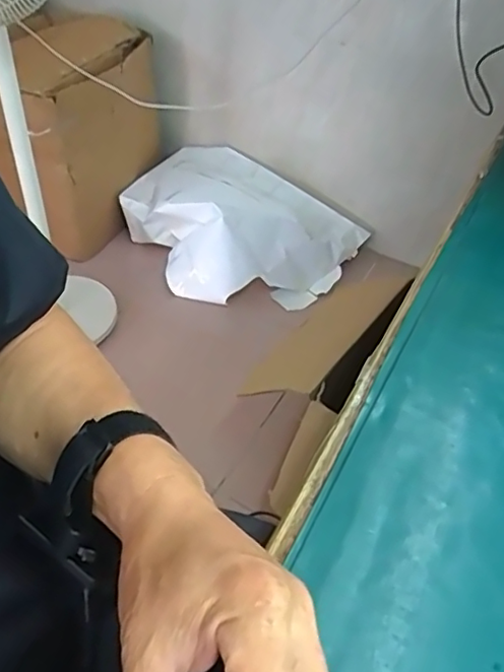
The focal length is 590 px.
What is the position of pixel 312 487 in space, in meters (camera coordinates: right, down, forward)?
(0.036, 0.091, 0.367)

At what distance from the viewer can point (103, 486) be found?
30.3 cm

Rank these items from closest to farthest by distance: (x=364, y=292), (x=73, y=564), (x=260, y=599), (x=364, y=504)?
(x=260, y=599) → (x=73, y=564) → (x=364, y=504) → (x=364, y=292)

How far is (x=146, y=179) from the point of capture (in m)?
1.64

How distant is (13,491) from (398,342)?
0.29 m

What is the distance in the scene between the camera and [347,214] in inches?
68.17

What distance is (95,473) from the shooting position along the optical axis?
307 mm

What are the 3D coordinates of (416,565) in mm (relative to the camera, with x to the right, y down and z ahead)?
(88, 124, 337)

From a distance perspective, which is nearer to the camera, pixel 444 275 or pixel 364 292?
pixel 444 275

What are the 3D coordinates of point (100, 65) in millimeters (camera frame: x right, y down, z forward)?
(-398, -712, 1484)

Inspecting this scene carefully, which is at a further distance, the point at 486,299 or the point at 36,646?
the point at 486,299

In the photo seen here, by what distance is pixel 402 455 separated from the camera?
0.39 m

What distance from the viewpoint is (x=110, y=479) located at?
0.30 meters

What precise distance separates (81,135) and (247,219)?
490 millimetres

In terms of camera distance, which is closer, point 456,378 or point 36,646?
point 36,646

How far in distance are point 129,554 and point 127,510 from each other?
0.83 inches

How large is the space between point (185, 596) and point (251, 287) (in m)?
1.40

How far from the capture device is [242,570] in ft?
0.80

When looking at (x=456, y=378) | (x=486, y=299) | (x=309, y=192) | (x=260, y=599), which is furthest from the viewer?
(x=309, y=192)

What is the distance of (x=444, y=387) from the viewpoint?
0.44 meters

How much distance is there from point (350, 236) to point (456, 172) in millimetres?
330

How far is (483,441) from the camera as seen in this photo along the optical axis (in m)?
0.40

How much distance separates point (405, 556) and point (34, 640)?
21.0 cm
